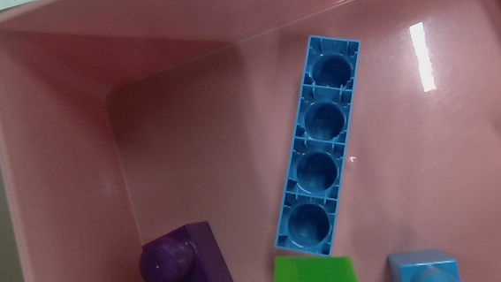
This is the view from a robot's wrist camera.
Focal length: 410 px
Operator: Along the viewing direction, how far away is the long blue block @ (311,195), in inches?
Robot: 9.4 inches
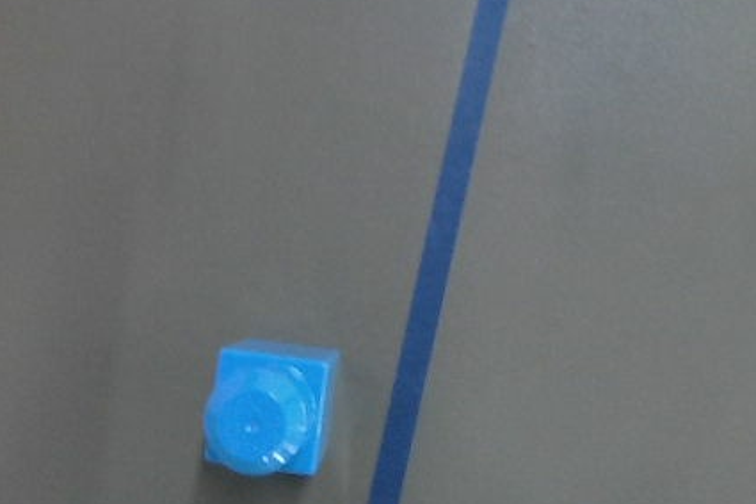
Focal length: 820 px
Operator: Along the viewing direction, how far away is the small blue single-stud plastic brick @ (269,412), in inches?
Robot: 8.7 inches
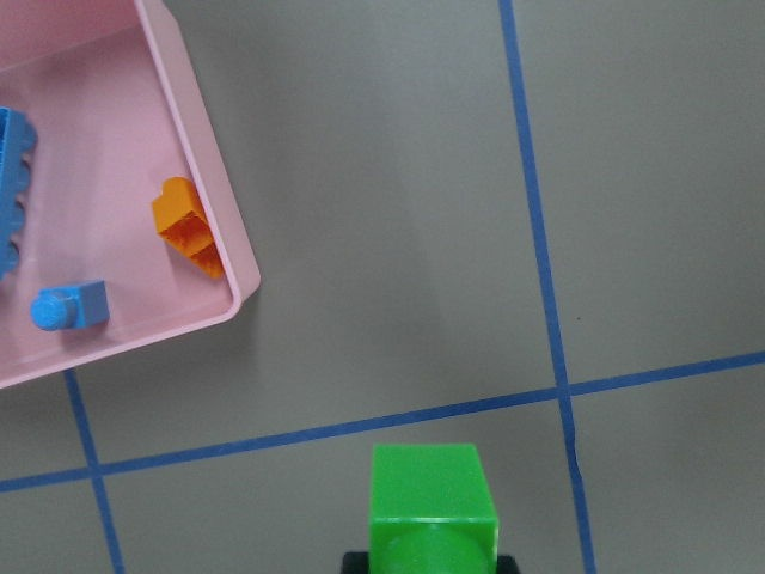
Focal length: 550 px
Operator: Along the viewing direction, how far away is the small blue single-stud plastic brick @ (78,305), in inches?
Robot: 16.0 inches
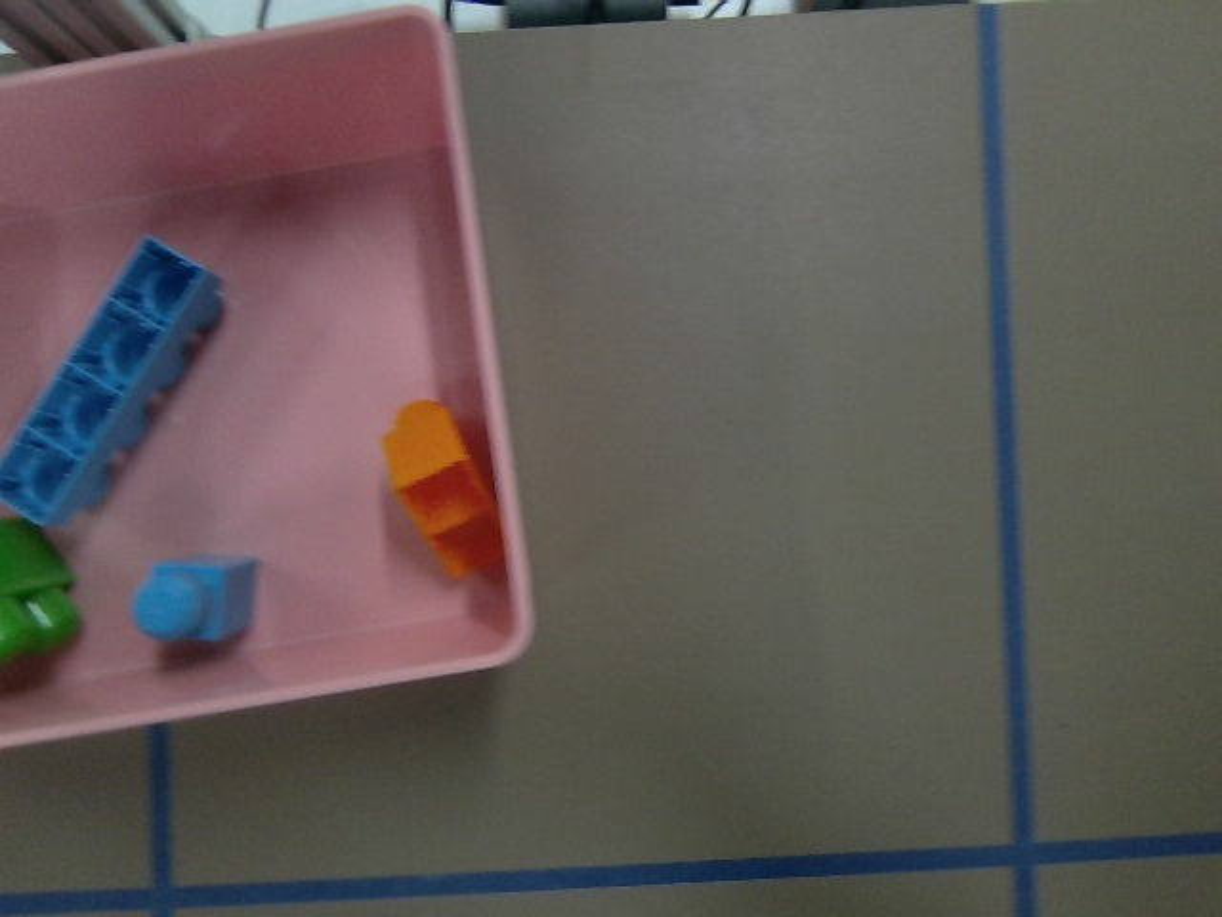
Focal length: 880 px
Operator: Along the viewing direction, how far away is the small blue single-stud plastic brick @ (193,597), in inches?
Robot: 13.7 inches
